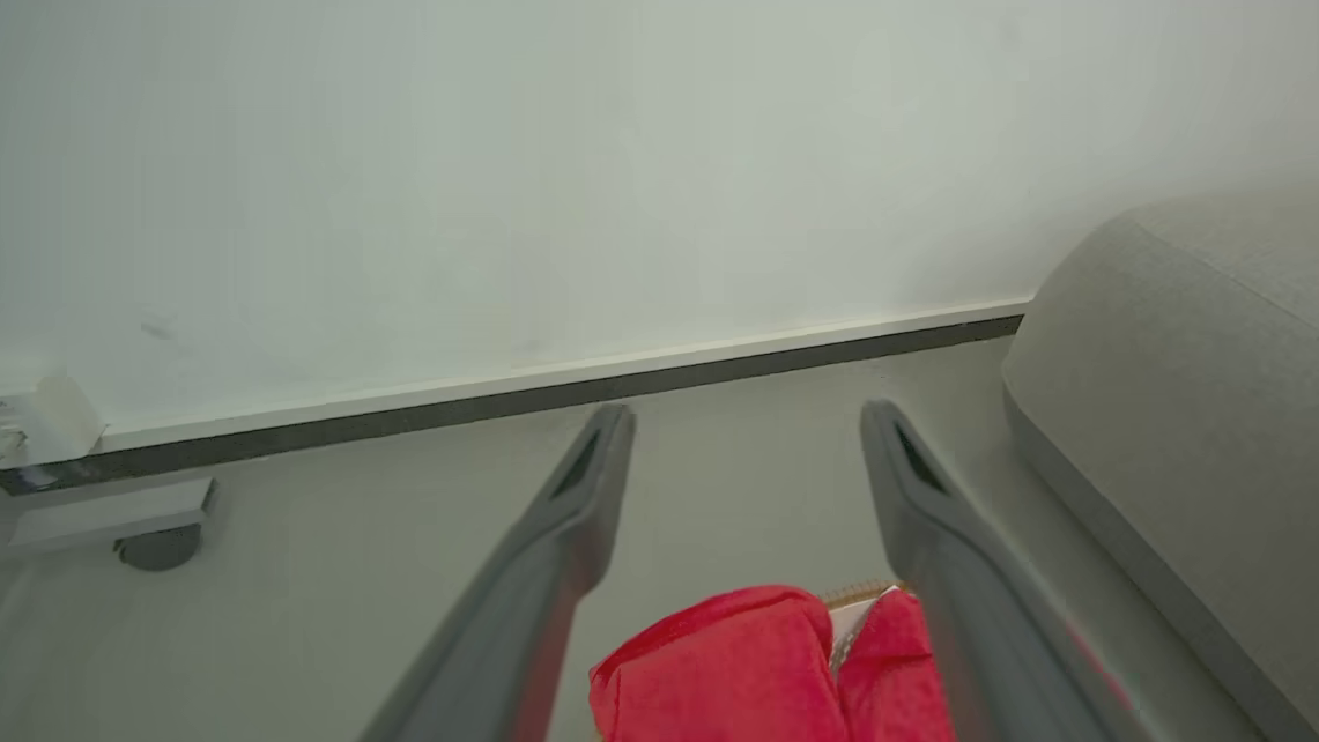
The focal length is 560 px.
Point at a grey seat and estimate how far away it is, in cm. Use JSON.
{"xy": [1238, 364], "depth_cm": 41.0}
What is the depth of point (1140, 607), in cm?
55.4
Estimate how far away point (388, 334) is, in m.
0.599
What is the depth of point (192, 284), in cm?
50.6
